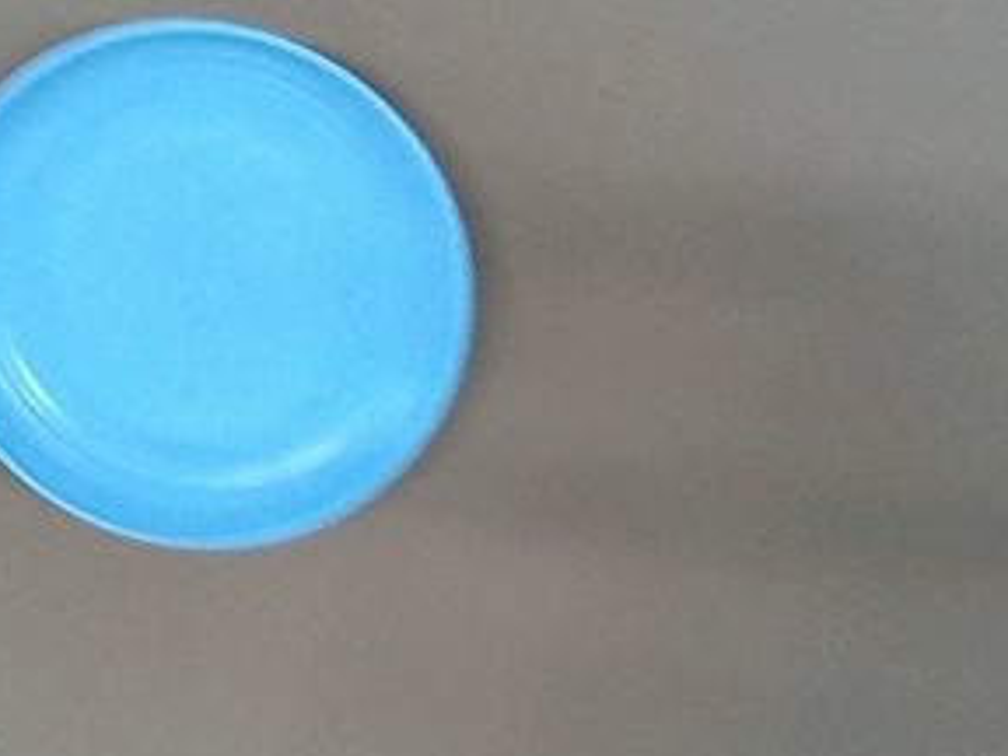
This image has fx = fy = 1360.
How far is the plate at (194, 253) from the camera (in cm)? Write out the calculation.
Physical size ≈ 20.0 cm
Edges: (196, 19), (196, 547)
Size in pixels = 547 - 19 = 528 px
Depth = focal length · physical size / size in pixels = 1360 · 20.0 / 528 = 51.5 cm
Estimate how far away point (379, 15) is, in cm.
48.0
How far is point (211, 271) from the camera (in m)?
0.509
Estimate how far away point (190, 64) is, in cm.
47.9
